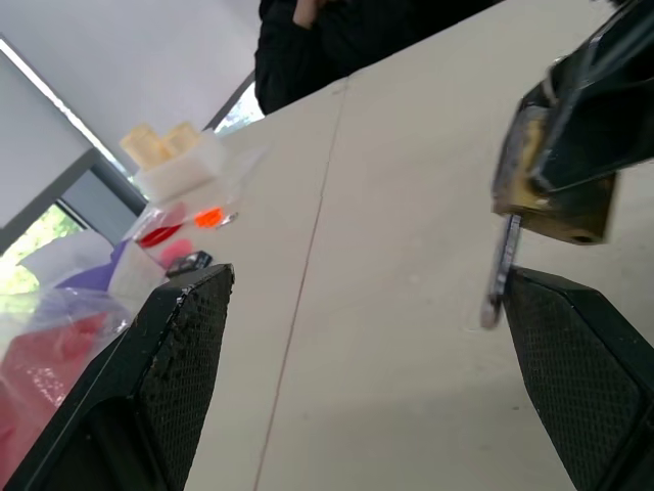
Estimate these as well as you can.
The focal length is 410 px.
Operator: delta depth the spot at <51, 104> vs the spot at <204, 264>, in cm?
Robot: About 43.9 centimetres
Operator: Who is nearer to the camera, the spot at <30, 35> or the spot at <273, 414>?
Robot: The spot at <273, 414>
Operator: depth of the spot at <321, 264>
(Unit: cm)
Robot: About 33.4 centimetres
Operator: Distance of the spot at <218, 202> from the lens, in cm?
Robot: About 55.3 centimetres
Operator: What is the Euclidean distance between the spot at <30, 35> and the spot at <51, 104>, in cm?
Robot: About 15.4 centimetres
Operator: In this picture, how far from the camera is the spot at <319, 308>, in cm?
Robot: About 29.6 centimetres
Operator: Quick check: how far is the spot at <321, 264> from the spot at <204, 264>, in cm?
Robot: About 16.3 centimetres
